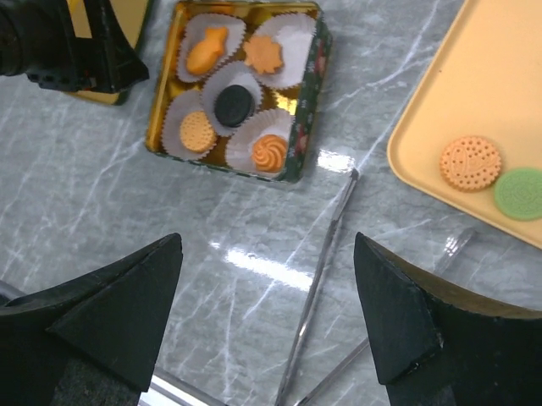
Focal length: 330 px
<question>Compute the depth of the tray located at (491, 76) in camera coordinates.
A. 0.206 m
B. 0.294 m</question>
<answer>B. 0.294 m</answer>
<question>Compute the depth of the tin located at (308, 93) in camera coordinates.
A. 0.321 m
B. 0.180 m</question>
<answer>A. 0.321 m</answer>
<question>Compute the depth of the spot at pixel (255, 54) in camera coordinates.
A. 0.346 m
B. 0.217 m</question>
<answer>A. 0.346 m</answer>
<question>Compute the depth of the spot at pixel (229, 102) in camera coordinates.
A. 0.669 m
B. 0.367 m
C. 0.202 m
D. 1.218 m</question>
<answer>B. 0.367 m</answer>
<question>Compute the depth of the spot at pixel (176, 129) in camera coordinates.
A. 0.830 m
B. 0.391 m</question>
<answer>B. 0.391 m</answer>
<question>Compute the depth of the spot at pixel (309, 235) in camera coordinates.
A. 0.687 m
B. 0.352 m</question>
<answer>B. 0.352 m</answer>
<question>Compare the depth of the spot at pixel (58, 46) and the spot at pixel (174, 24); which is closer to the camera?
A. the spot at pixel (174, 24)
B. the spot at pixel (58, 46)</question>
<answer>B. the spot at pixel (58, 46)</answer>
